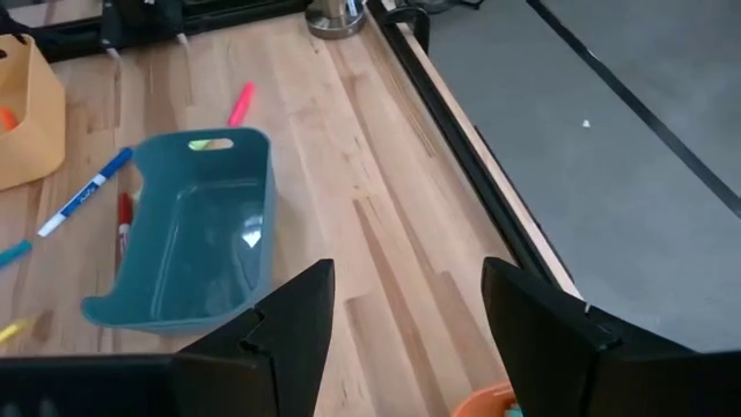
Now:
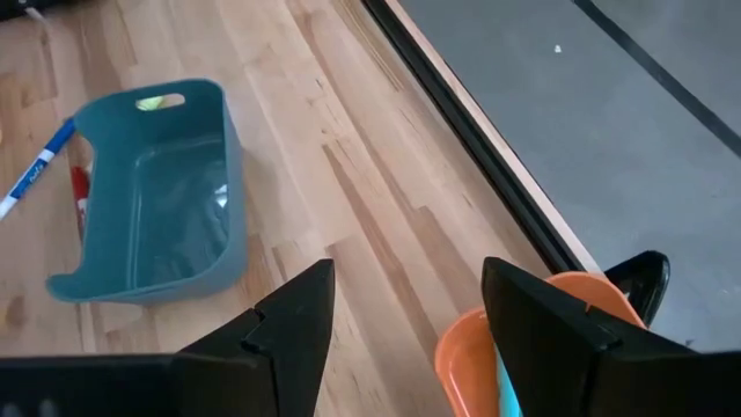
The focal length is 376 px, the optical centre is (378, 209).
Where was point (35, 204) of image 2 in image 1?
[80, 224]
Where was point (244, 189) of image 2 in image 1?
[274, 233]
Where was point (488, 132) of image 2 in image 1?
[514, 206]
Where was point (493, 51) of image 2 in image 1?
[523, 119]
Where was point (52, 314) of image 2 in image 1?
[76, 332]
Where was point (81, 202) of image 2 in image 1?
[122, 227]
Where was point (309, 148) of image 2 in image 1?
[340, 201]
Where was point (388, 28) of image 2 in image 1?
[427, 97]
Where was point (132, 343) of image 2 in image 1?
hidden
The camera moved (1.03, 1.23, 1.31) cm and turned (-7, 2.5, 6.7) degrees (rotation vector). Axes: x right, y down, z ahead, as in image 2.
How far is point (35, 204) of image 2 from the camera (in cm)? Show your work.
Same point in image 1: (80, 224)
Lens distortion: small
With the camera's turn undone = (80, 224) rotated by (7, -2.5, -6.7) degrees = (55, 215)
Parallax in x = 55 − 35 = 20 px
Pixels from centre = 55 − 378 = -323 px
Depth = (focal length × move right − pixels from centre × move ahead) ÷ parallax = (376 × 1.03 − (-323) × 1.31) ÷ 20 = (387.28 − (-423.13)) ÷ 20 = 810.41 ÷ 20 = 40.5 cm
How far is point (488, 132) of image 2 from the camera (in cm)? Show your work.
Same point in image 1: (514, 206)
Lens distortion: small
With the camera's turn undone = (514, 206) rotated by (7, -2.5, -6.7) degrees = (493, 145)
Parallax in y = 145 − 132 = 13 px
Pixels from centre = 145 − 209 = -64 px
Depth = (focal length × move down − pixels from centre × move ahead) ÷ parallax = (376 × 1.23 − (-64) × 1.31) ÷ 13 = (462.48 − (-83.84)) ÷ 13 = 546.32 ÷ 13 = 42.0 cm
